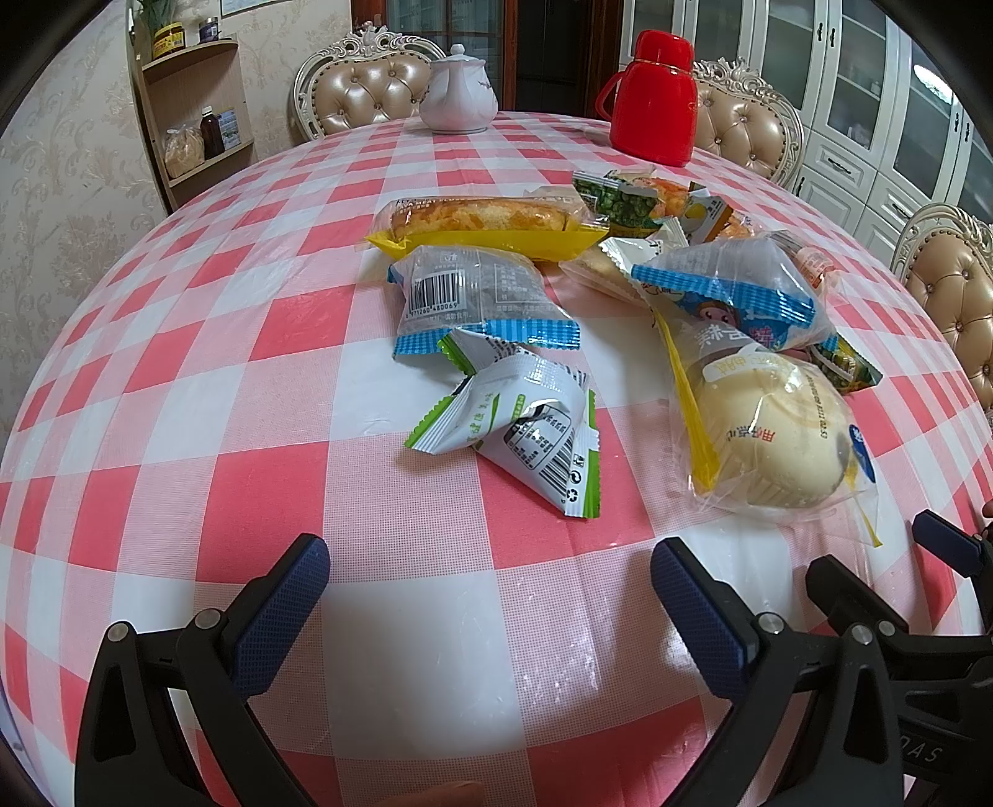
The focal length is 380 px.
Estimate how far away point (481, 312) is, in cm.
14.0
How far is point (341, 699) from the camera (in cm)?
8.5
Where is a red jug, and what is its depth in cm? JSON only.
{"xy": [653, 124], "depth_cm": 37.8}
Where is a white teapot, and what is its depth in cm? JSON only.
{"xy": [460, 102], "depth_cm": 40.6}
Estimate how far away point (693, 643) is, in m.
0.075
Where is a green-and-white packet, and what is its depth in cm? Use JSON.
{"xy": [522, 407], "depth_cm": 11.2}
